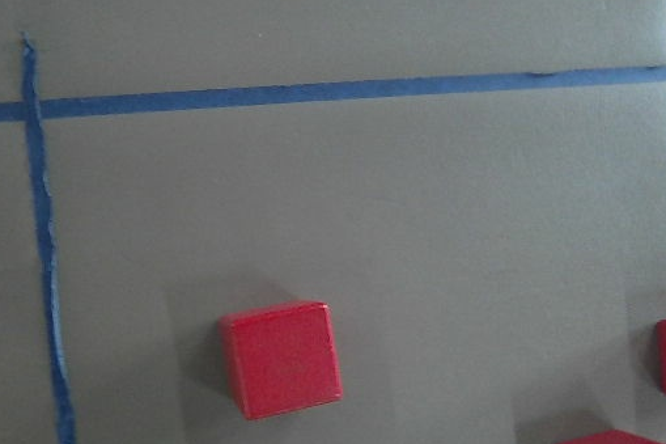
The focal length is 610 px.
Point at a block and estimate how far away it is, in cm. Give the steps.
Pixel: (280, 355)
Edge pixels: (271, 307), (292, 411)
Apparent size = sqrt((292 - 271)^2 + (411 - 307)^2) = 106 px
Real size: about 5.2 cm
Depth = focal length * real size / apparent size = 610 * 5.2 / 106 = 29.9 cm
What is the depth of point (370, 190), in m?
0.35
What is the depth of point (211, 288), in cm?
33.8
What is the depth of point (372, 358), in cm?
35.8
